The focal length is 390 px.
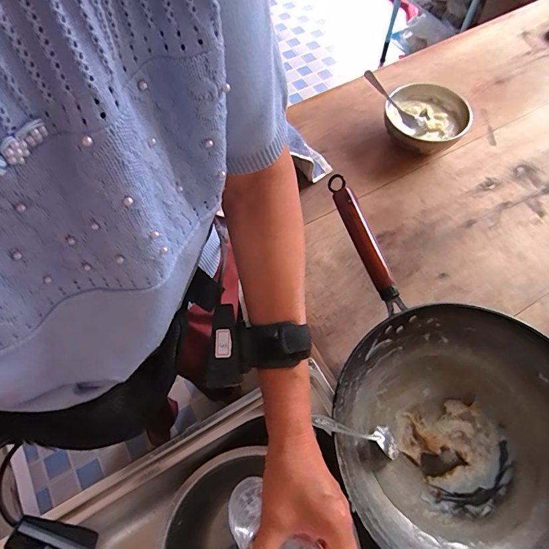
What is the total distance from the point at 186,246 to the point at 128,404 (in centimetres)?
17.0

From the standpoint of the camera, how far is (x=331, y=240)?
66.0cm

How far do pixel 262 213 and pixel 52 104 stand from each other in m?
0.176

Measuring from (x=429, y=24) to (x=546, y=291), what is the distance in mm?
1515

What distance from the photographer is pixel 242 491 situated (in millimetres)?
446

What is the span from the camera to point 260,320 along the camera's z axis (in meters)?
0.328

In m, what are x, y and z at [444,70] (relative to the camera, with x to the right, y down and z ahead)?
(0.378, -0.453, 0.865)

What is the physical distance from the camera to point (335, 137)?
30.47 inches

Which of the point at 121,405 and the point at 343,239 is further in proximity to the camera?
the point at 343,239

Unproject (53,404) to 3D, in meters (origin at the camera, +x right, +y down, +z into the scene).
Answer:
(-0.184, 0.108, 0.324)

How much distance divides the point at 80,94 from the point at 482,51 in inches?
39.48

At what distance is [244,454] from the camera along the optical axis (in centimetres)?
62.5

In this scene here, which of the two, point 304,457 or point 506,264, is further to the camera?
point 506,264

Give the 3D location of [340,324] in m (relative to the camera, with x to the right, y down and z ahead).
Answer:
(0.101, 0.077, 0.597)

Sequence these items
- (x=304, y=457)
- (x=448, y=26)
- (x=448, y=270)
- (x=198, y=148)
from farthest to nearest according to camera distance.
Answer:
(x=448, y=26)
(x=448, y=270)
(x=304, y=457)
(x=198, y=148)

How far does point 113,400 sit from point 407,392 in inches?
15.08

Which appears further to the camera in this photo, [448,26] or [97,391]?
[448,26]

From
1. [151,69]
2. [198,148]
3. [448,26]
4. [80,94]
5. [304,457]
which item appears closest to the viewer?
[80,94]

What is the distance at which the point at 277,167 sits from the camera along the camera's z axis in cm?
31.7

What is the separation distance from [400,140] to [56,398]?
677mm

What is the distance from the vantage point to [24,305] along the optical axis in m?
0.229

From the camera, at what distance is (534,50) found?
0.886 metres

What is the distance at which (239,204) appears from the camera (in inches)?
12.98
